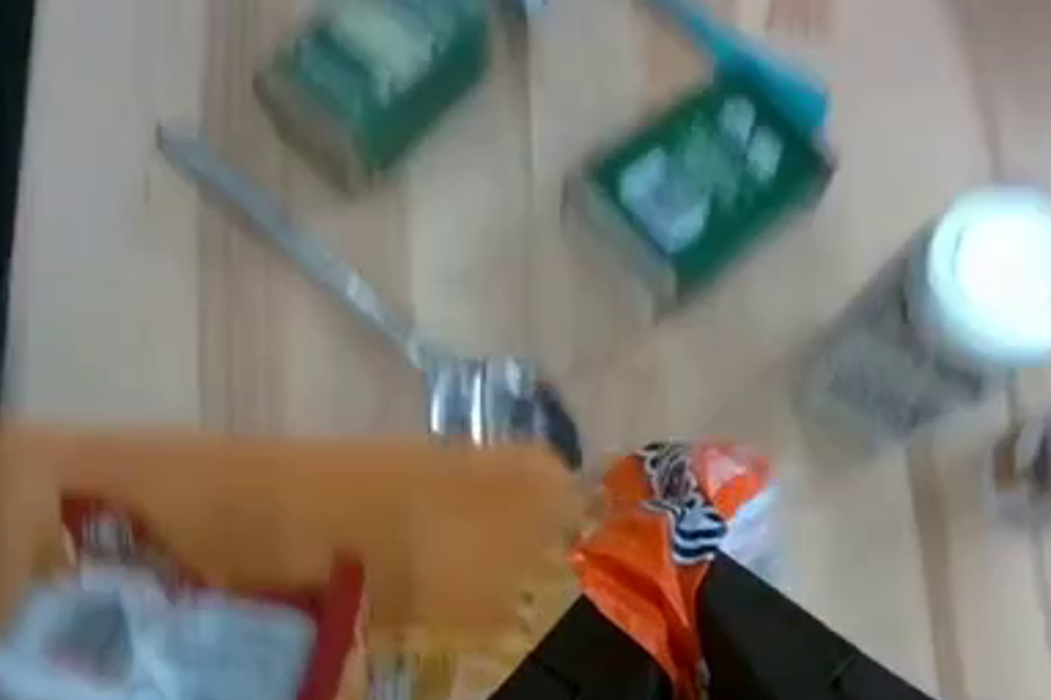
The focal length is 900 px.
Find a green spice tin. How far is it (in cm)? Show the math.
Position in the image: (687, 193)
Edges: (654, 122), (750, 249)
Apparent size = √((750 − 654)² + (249 − 122)²) = 159 px
True size ≈ 5.7 cm
Distance = focal length × true size / apparent size = 900 × 5.7 / 159 = 32.3 cm
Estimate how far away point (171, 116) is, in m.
0.333
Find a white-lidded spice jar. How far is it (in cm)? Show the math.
Position in the image: (972, 306)
Edges: (890, 262), (1006, 378)
Apparent size = √((1006 − 890)² + (378 − 262)²) = 164 px
True size ≈ 4.4 cm
Distance = focal length × true size / apparent size = 900 × 4.4 / 164 = 24.1 cm
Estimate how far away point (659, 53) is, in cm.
35.9
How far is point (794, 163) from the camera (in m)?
0.319
